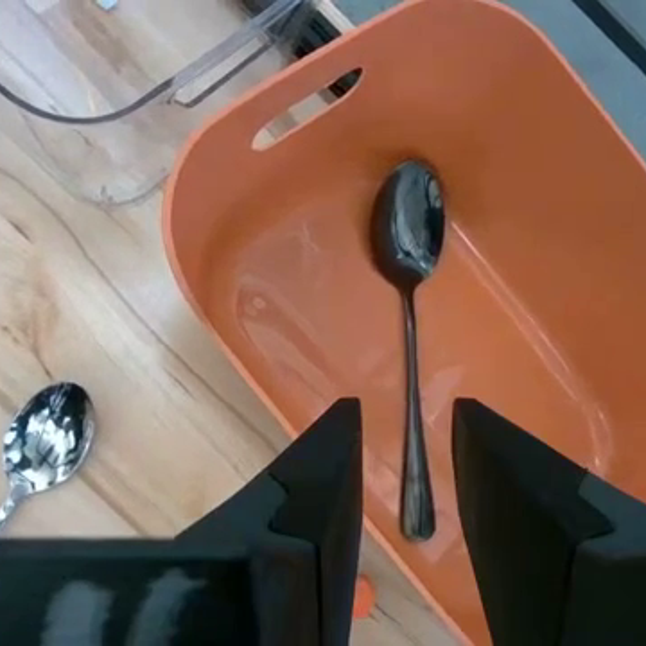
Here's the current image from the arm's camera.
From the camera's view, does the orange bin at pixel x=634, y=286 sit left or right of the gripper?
right
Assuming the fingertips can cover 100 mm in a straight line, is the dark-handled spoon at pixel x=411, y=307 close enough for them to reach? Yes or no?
No.
